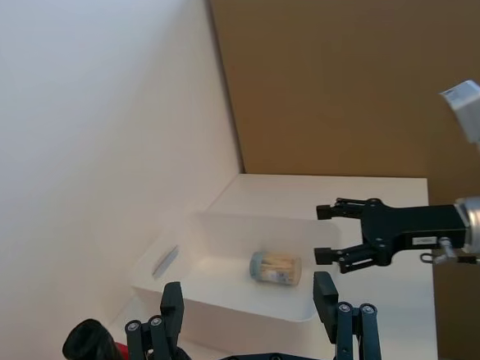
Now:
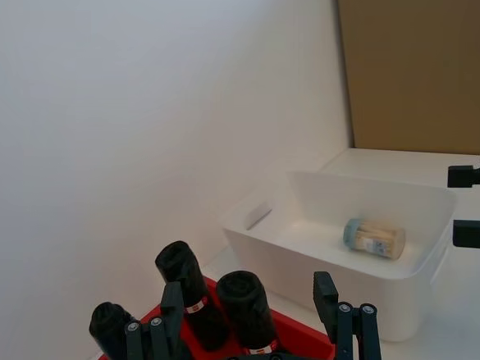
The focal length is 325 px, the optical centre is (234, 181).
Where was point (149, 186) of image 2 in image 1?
[40, 254]
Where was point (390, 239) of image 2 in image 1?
[290, 269]
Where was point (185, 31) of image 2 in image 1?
[67, 78]
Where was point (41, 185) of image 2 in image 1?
out of view
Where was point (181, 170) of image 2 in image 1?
[76, 228]
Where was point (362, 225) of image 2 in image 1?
[265, 258]
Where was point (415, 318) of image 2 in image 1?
[321, 344]
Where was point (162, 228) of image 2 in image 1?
[59, 296]
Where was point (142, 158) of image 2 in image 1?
[28, 224]
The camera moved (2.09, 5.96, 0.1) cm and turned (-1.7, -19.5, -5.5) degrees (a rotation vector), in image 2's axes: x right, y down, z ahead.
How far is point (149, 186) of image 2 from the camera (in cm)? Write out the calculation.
Same point in image 1: (40, 254)
Lens distortion: small
Corrected for the turn = (40, 254) rotated by (1.7, 19.5, 5.5) degrees = (165, 224)
Parallax in y = 224 − 186 = 38 px
Pixels from centre = 224 − 181 = 43 px
Depth = (focal length × move down − pixels from centre × move ahead) ÷ parallax = (325 × 5.96 − 43 × 0.1) ÷ 38 = (1937 − 4.3) ÷ 38 = 1932.7 ÷ 38 = 50.9 cm
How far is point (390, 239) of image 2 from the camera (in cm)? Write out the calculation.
Same point in image 1: (290, 269)
Lens distortion: small
Corrected for the turn = (290, 269) rotated by (1.7, 19.5, 5.5) degrees = (405, 280)
Parallax in y = 280 − 239 = 41 px
Pixels from centre = 280 − 181 = 99 px
Depth = (focal length × move down − pixels from centre × move ahead) ÷ parallax = (325 × 5.96 − 99 × 0.1) ÷ 41 = (1937 − 9.9) ÷ 41 = 1927.1 ÷ 41 = 47.0 cm
